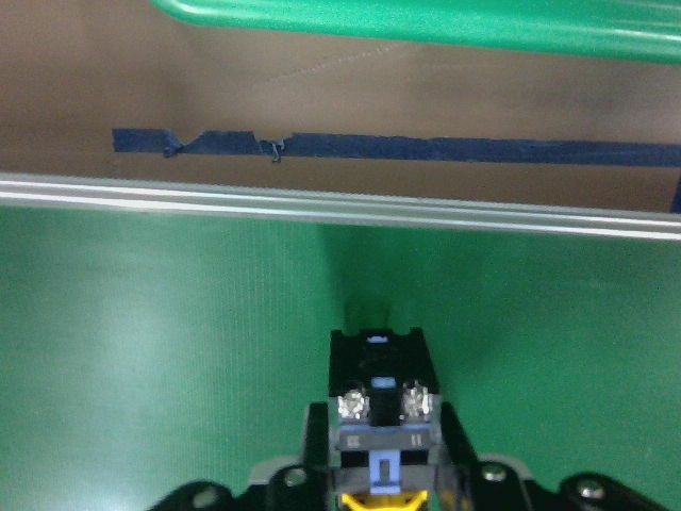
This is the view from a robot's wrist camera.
From the camera's viewpoint, the farther of the spot at pixel column 183, row 172 and the spot at pixel column 416, row 22 is the spot at pixel column 183, row 172.
Between the spot at pixel column 315, row 473 and the spot at pixel column 281, row 100, the nearer to the camera turns out to be the spot at pixel column 315, row 473.
Of the pair the spot at pixel column 179, row 218 and the spot at pixel column 55, row 55, the one farther out is the spot at pixel column 55, row 55.
The camera is separated from the spot at pixel column 640, row 389 by 7.0 in.
Taking depth into account, the spot at pixel column 281, row 100 and the spot at pixel column 179, row 218 are 3.1 in apart.
